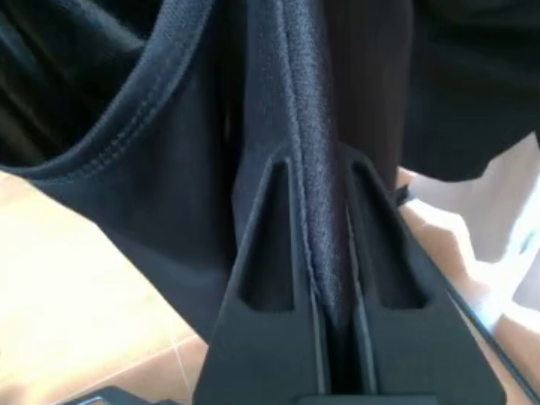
the camera and the spot at [177, 330] more than 76 centimeters apart? Answer: Yep.
the spot at [75, 384] or the spot at [467, 108] nearer to camera
Reply in plain English. Answer: Closer: the spot at [467, 108]
So which is further, the spot at [86, 332] or the spot at [530, 117]? Reply in plain English. Answer: The spot at [86, 332] is the more distant one.
Check whether the distance from the camera to the spot at [438, 230] is below 190 centimeters. Answer: Yep.
Measure the spot at [167, 371] to the spot at [530, 117], straight line. Reply in plain English. Answer: Best guess: 95.2 centimeters.
